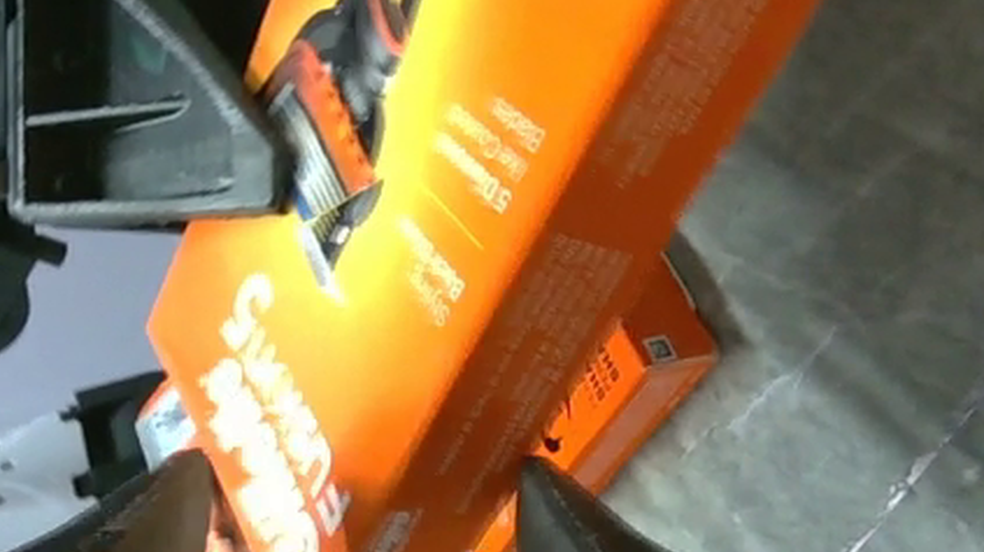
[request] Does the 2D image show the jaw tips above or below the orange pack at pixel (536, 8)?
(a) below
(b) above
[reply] (a)
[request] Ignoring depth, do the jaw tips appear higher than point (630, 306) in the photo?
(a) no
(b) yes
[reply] (a)
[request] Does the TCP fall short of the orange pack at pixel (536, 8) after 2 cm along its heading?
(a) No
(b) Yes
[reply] (b)
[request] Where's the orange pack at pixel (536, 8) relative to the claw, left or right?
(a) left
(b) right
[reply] (b)
